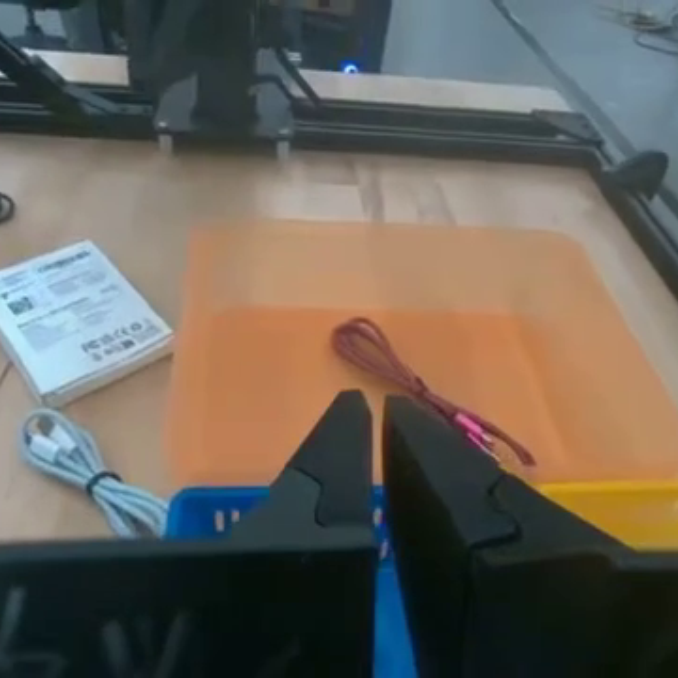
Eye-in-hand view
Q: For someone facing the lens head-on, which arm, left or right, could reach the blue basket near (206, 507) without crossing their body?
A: Right
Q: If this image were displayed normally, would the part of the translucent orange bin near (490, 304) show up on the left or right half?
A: Right
